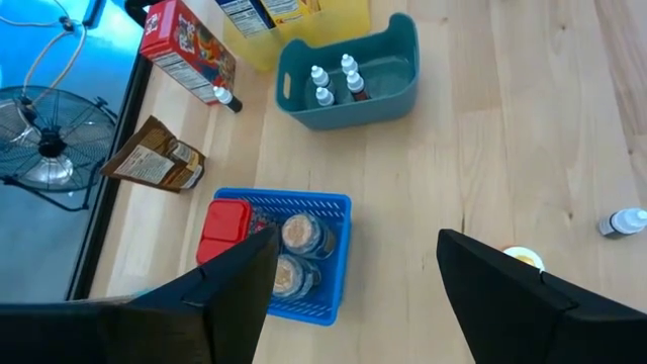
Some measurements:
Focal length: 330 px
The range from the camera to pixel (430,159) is 13.4 inches.
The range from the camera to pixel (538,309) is 2.4 inches.
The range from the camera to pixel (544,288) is 2.6 inches.
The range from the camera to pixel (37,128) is 56.9 inches.
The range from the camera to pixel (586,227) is 10.9 inches.
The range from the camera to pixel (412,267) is 12.4 inches.
